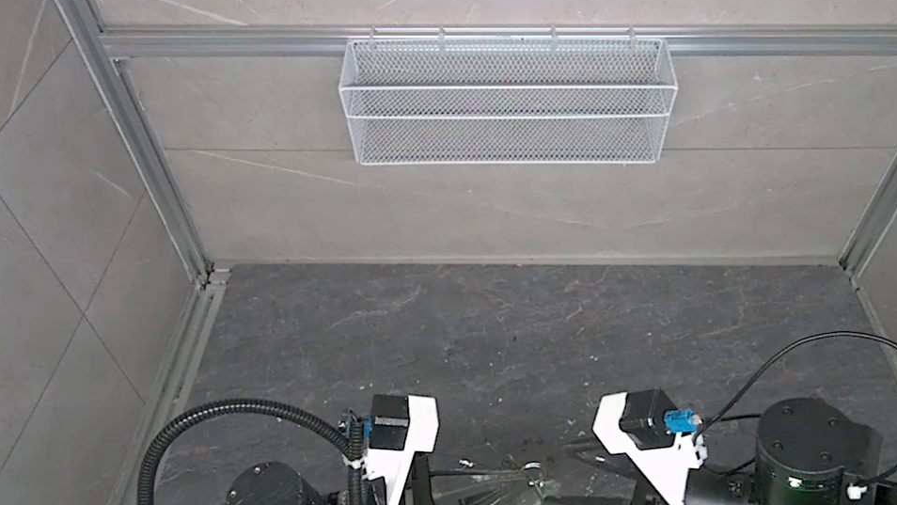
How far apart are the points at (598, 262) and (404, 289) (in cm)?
35.2
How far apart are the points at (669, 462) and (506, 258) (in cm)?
79.3
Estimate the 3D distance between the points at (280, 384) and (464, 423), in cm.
29.9
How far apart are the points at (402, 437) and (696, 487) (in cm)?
21.1
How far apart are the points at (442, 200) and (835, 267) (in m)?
0.72
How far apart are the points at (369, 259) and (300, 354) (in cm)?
23.9
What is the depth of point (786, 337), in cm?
113.8
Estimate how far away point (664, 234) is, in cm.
122.2
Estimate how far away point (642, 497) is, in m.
0.49
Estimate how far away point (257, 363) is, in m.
1.09
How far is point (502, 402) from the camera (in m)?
1.05
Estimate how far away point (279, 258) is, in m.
1.26
